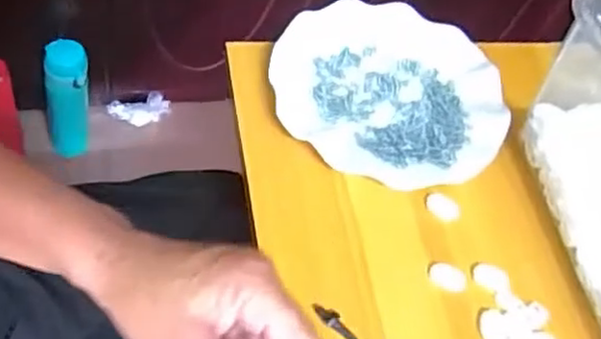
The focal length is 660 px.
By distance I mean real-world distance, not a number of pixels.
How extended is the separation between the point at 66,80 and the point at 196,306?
2.081 ft

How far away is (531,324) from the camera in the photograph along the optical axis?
503 millimetres

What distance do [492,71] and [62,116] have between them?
0.579m

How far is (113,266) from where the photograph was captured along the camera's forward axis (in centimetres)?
34.2

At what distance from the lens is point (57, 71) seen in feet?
2.846

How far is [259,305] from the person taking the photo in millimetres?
339

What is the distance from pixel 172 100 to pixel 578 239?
2.463 feet

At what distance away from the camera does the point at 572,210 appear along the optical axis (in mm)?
528

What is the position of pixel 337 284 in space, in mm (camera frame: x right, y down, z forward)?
(21, 79, 492)

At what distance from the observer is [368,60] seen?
1.961 ft

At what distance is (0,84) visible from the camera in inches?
32.22

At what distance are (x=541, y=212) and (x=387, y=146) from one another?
0.120 meters

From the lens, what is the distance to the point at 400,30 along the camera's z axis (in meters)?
0.611

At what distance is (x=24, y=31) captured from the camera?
2.784 feet

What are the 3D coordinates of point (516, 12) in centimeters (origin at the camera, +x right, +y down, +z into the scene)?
(28.0, -21.5, 97.3)

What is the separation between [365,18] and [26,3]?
478mm

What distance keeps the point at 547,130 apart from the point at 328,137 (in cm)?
15.6

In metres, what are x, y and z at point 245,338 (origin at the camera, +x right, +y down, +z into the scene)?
(-0.033, 0.093, 0.379)
